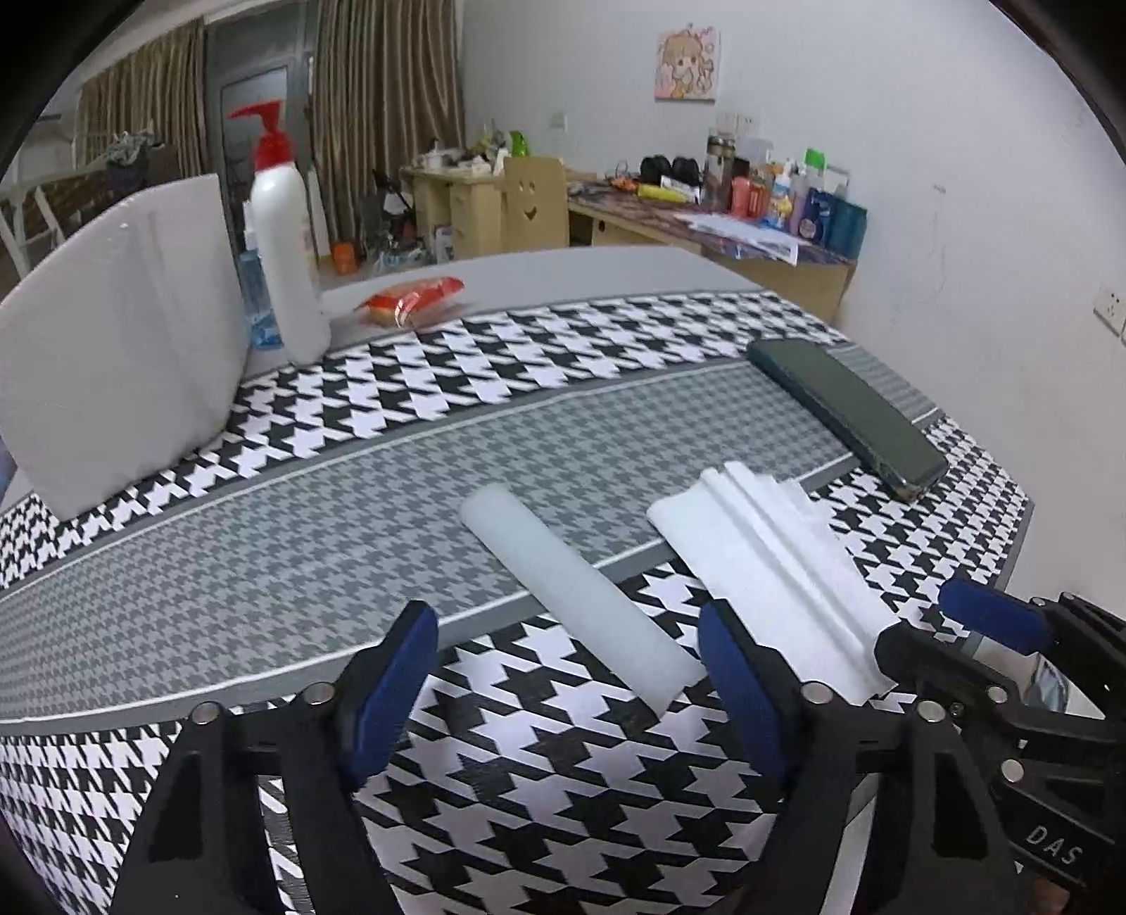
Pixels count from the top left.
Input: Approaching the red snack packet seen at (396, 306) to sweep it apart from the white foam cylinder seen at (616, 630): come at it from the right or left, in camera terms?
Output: Right.
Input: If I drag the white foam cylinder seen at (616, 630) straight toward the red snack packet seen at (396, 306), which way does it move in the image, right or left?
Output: Left.
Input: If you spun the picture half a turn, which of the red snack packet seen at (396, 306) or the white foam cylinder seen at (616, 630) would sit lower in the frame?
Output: The red snack packet.
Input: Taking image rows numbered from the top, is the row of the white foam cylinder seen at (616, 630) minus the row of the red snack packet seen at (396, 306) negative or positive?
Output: Positive.
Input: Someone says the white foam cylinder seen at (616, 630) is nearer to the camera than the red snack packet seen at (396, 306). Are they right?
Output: Yes.
